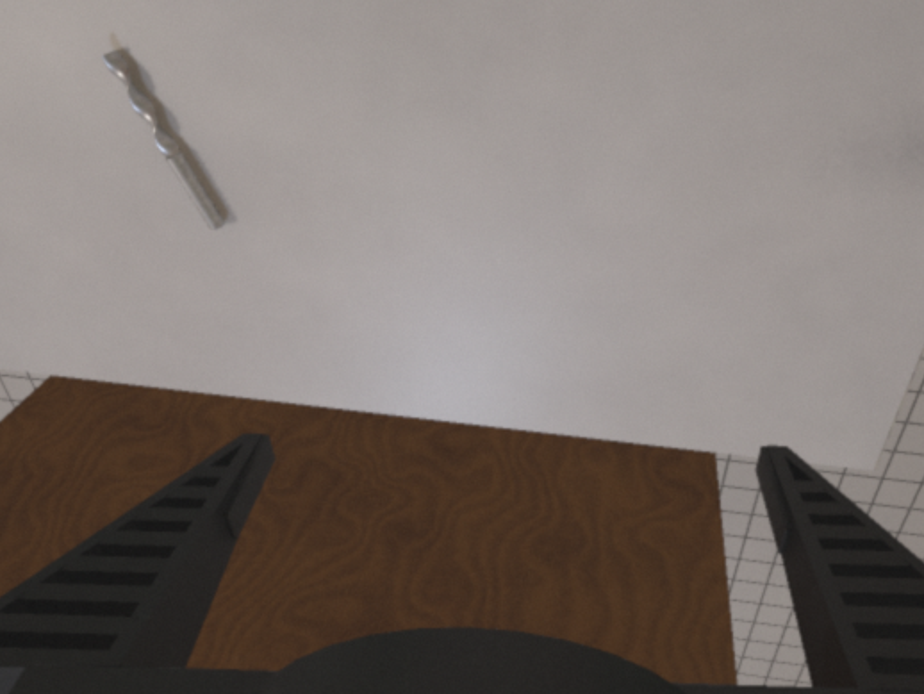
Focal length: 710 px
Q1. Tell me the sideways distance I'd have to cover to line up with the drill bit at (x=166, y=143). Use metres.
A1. 0.123 metres to the left.

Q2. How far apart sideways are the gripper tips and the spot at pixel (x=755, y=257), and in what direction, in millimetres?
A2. 72 millimetres to the right.

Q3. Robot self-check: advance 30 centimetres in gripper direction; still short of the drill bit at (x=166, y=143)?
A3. No.

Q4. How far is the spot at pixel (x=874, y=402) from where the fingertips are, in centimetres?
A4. 17.4 centimetres.

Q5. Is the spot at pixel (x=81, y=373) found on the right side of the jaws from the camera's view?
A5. No.

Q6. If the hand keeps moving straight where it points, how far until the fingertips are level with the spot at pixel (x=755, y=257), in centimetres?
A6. 10.3 centimetres.

